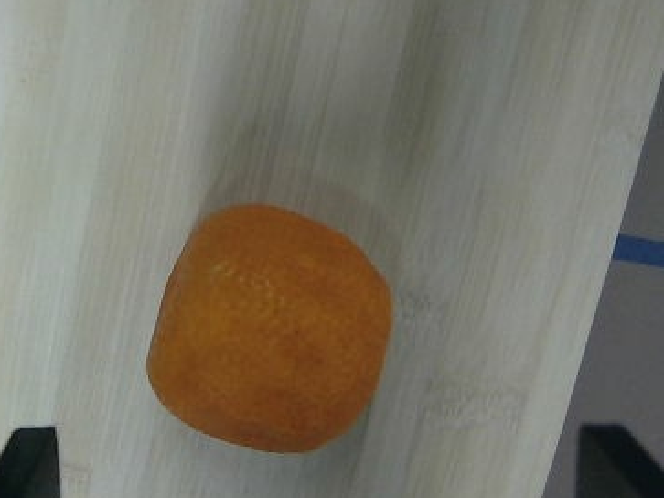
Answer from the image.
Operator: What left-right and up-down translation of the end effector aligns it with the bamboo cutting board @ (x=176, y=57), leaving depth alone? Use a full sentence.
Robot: To point right at the bamboo cutting board, I need to shift 3.3cm left and 7.3cm up.
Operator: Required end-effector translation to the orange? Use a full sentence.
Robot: The gripper-frame move from the fingertips to the orange is 0.6cm left, 0.5cm up and 4.7cm forward.
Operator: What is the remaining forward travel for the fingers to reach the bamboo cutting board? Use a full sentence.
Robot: The bamboo cutting board lies ahead of the gripper tips, along the gripper axis, by 9.9cm.
